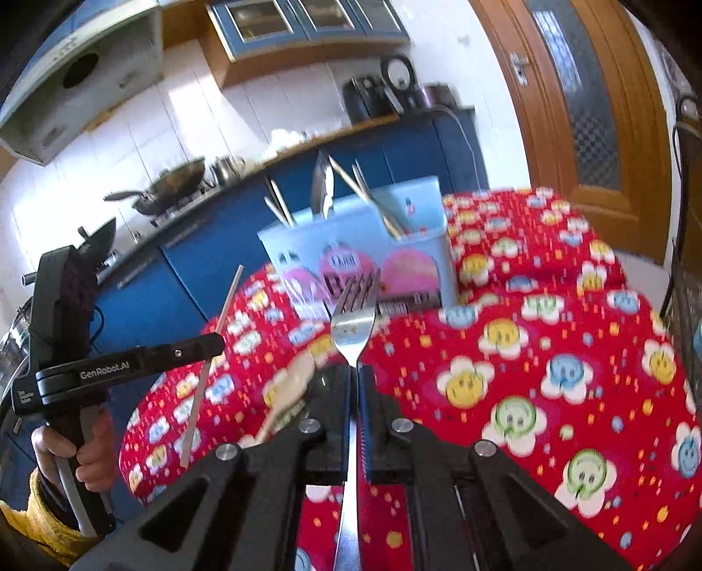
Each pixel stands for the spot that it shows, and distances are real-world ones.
pixel column 159, row 439 to pixel column 281, row 110 dist:
1.448 m
farther from camera (the beige spoon at column 292, row 382 vs the metal fork at column 353, row 325):
the beige spoon
how much farther pixel column 281, row 110 is than pixel column 213, row 340:
0.902 m
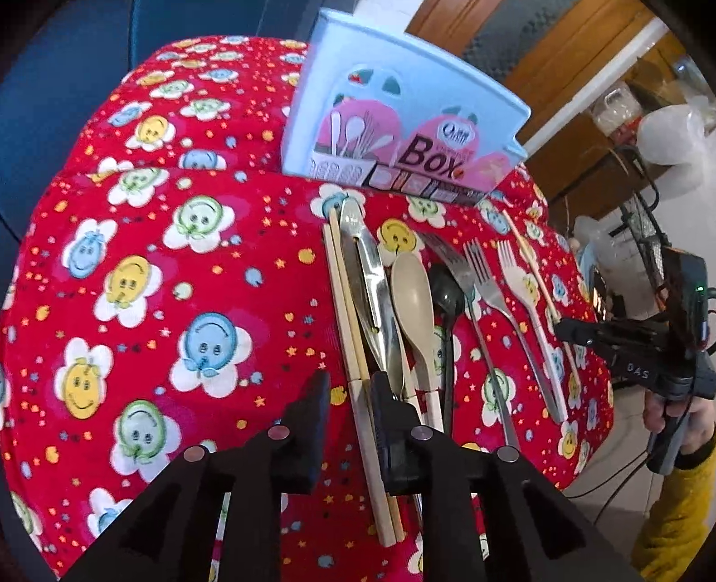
the black spoon at column 445, row 295 to the shiny steel knife at column 366, row 277 dist:
0.054 m
farther from camera (the cream plastic fork at column 523, row 286 vs pixel column 376, row 117):
the cream plastic fork at column 523, row 286
